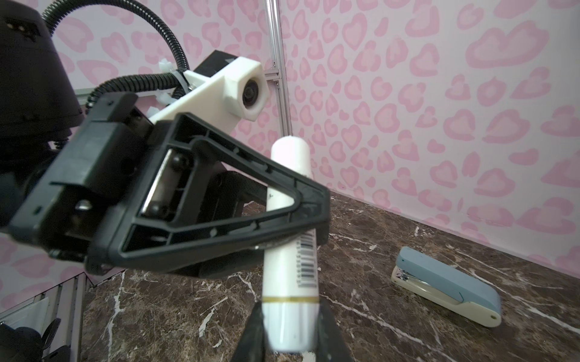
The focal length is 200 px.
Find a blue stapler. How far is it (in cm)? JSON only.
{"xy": [421, 274], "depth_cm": 35.5}
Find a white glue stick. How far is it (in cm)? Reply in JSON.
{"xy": [291, 306], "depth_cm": 7.7}
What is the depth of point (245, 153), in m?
0.095
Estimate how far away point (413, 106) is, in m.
0.501
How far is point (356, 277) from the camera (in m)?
0.422
